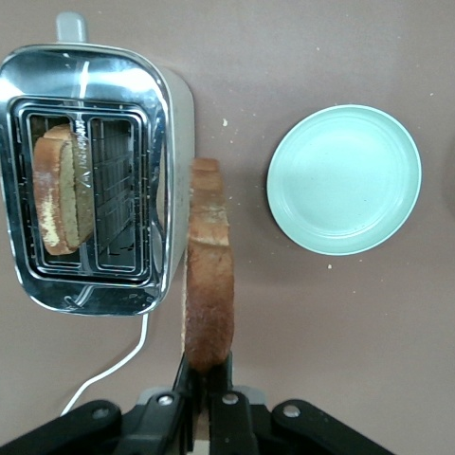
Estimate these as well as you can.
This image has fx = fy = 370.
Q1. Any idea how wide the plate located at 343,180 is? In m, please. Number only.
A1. 0.198

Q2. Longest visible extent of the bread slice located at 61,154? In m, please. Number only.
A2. 0.107

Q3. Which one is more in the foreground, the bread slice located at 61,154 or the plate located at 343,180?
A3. bread slice

